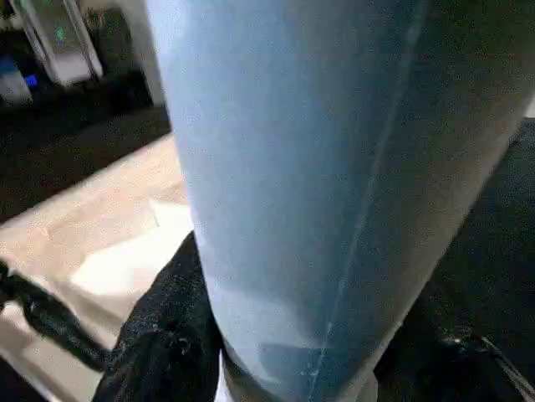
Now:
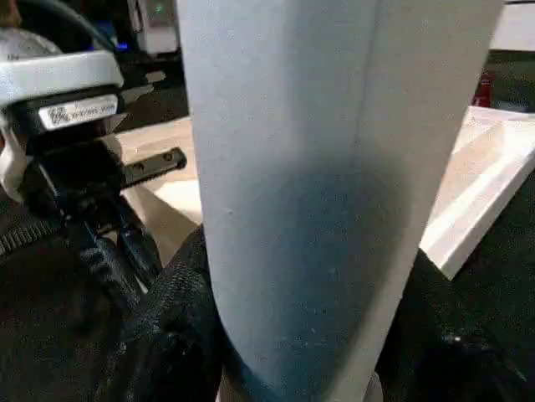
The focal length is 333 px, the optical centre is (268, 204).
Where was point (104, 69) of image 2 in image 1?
out of view
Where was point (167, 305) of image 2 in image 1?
on the gripper
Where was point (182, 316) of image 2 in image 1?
on the gripper
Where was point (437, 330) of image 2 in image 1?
on the gripper
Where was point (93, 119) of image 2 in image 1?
out of view
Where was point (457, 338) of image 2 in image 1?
on the gripper
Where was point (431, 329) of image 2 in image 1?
on the gripper
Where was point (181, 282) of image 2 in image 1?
on the gripper
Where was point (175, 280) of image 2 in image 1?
on the gripper
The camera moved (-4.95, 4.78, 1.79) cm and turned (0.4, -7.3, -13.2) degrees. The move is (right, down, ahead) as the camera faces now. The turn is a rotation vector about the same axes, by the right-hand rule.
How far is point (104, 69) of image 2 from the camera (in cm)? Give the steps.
In image 1: out of view, so can't triangulate
Estimated depth ≈ 15.8 cm
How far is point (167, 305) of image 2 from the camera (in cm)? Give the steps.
In image 1: it moves with the camera, so can't triangulate
Estimated depth ≈ 6.7 cm
